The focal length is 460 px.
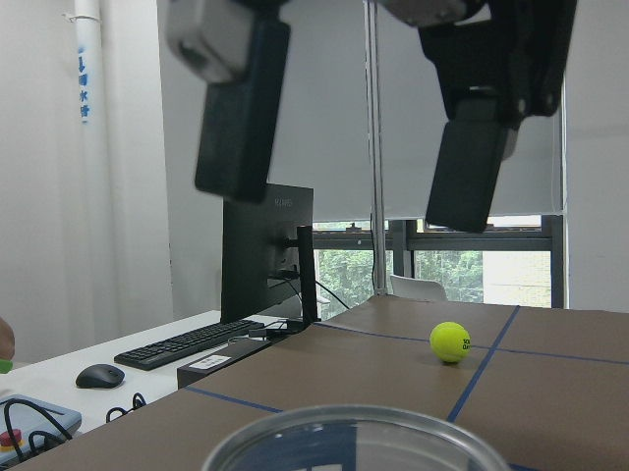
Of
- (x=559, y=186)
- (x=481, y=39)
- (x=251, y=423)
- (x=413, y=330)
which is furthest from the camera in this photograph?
(x=559, y=186)

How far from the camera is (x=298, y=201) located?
51.55 inches

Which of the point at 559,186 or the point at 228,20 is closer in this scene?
the point at 228,20

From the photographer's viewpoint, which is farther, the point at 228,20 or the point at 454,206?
the point at 454,206

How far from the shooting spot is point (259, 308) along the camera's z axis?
1.12 m

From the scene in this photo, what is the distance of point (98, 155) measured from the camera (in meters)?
2.31

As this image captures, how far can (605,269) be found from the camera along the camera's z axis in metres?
2.10

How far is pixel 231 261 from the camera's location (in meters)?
0.99

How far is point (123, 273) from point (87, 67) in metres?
1.05

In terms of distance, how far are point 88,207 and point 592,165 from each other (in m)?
2.44

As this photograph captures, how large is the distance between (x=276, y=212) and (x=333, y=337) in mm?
376

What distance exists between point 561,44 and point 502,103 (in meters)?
0.03

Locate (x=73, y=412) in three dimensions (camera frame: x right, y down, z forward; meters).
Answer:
(-0.429, 0.312, 0.809)

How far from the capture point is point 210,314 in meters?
1.68

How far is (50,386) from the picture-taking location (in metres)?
1.02

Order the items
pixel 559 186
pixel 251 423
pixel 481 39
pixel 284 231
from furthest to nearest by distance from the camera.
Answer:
pixel 559 186, pixel 284 231, pixel 251 423, pixel 481 39

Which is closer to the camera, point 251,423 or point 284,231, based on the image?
point 251,423

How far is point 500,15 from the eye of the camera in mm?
142

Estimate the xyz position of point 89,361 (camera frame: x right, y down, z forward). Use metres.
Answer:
(-0.586, 0.324, 1.188)

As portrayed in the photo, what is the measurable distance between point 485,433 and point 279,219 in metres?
0.77

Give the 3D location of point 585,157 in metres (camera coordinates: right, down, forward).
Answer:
(1.253, -0.371, 2.108)

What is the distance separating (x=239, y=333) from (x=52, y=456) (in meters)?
0.84

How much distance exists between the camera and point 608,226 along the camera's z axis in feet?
6.83
